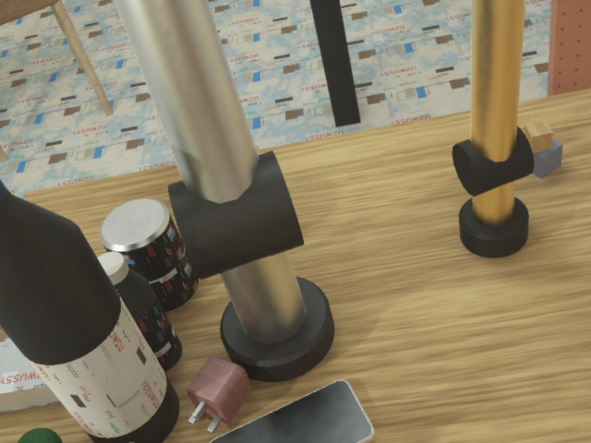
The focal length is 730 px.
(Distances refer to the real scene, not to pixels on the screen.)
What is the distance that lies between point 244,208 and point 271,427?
21.6 centimetres

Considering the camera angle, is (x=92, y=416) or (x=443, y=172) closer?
(x=92, y=416)

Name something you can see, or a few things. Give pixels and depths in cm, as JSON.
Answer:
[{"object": "can", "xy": [151, 249], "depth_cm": 73.4}, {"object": "block", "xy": [539, 136], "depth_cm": 79.8}, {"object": "bottle", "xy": [64, 314], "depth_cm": 54.6}, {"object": "plug", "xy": [219, 391], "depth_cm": 66.5}]

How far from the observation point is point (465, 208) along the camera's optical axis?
0.772 m

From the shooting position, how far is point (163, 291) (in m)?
0.773

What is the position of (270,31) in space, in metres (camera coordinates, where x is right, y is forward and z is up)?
(-0.094, 2.736, 0.707)

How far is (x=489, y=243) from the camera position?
0.742 metres

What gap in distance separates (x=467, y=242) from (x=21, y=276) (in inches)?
17.54

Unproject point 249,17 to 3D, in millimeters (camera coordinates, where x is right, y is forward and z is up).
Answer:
(-177, 2841, 787)

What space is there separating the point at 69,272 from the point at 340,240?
0.360 m

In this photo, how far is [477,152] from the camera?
0.683m

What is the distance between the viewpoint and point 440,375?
67.8cm

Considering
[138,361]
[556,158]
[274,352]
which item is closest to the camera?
[138,361]

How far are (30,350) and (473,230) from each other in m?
0.435

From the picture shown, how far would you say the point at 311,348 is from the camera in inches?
27.18

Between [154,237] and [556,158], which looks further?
[556,158]

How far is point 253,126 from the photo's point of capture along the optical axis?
233.7cm

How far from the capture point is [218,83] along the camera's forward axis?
1.820 feet
